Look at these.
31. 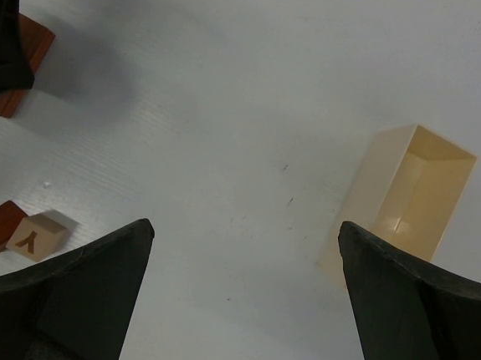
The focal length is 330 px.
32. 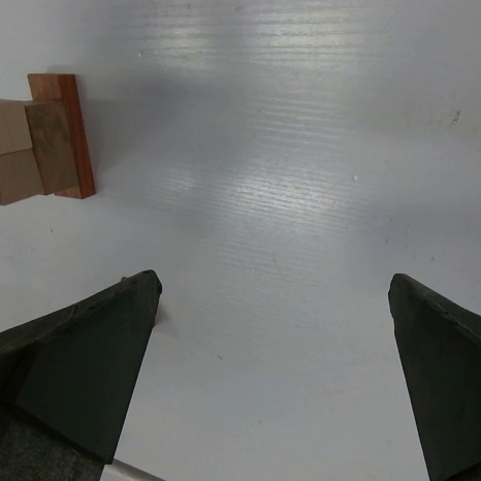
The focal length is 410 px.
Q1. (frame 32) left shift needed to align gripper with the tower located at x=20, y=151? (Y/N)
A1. Y

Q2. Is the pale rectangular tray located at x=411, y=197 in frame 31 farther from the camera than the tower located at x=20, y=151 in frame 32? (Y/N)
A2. Y

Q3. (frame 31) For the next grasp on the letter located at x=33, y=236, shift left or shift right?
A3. left

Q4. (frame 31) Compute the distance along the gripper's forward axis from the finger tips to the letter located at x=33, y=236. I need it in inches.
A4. 2.6

